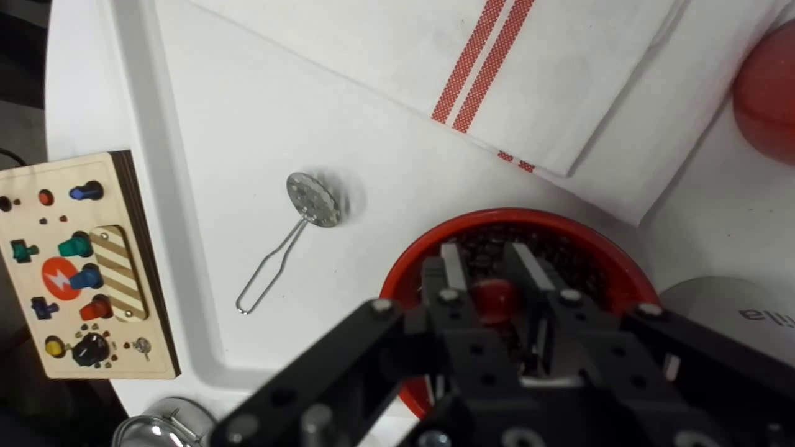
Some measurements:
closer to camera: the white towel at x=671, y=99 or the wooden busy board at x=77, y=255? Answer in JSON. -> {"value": "white towel"}
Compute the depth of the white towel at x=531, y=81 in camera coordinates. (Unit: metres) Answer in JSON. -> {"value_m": 0.268}
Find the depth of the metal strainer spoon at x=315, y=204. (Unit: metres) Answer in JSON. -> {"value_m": 0.329}
